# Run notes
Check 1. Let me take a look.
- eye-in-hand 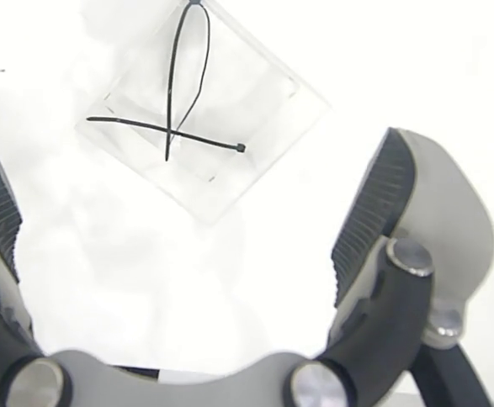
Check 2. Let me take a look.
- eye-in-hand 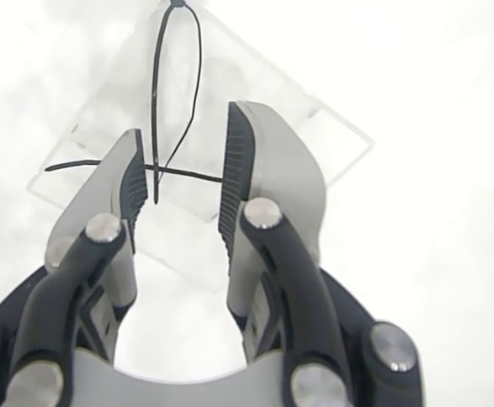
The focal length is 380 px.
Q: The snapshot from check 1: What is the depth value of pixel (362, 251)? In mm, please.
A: Approximately 95 mm.
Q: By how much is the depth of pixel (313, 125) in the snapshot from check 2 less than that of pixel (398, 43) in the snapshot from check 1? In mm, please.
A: 33 mm.
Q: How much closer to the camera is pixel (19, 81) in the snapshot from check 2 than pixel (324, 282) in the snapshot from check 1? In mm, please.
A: 154 mm.
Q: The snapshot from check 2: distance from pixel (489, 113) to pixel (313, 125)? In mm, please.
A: Approximately 81 mm.
